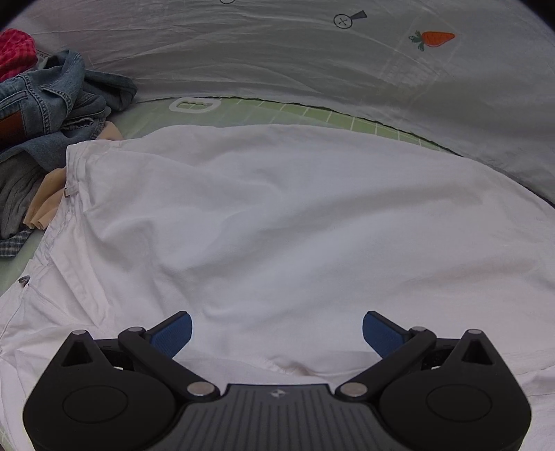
Which is farther out, the surface at 448,320 or the surface at 488,190?
=> the surface at 488,190
Find the distance between the surface at 475,236 and the camera. Round it. Spell it out.
=> twenty-six centimetres
How far does the surface at 500,286 sit from the surface at 273,63? Round it. Spell it out.
=> forty-six centimetres
Depth of the surface at 500,286 from the viewer? Round it. Spell it out.
=> twenty-two centimetres
Find the distance between the surface at 448,320 and the surface at 488,190. Round it. Spell it out.
=> twenty-eight centimetres
